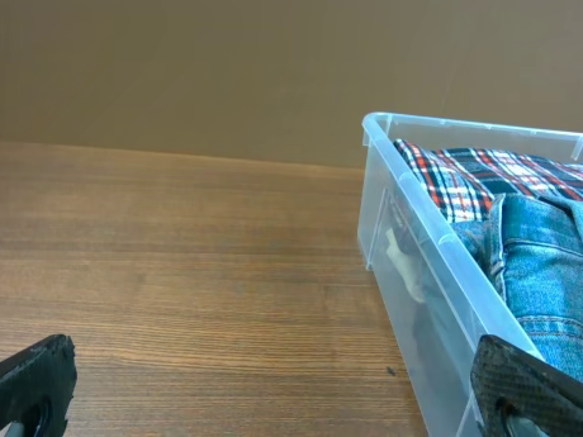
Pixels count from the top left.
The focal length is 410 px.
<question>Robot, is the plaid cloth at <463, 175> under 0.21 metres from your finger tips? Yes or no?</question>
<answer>No</answer>
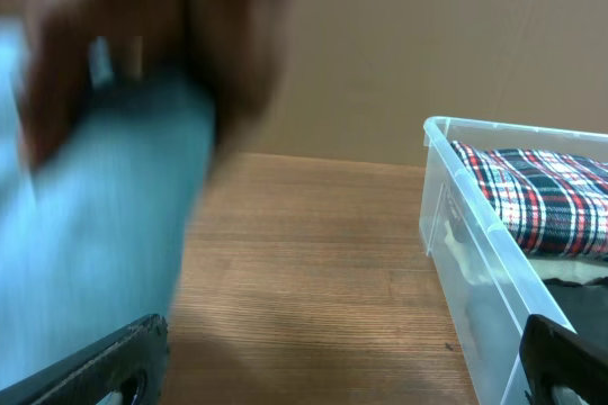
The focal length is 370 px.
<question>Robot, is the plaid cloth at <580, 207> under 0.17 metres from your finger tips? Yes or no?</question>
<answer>No</answer>
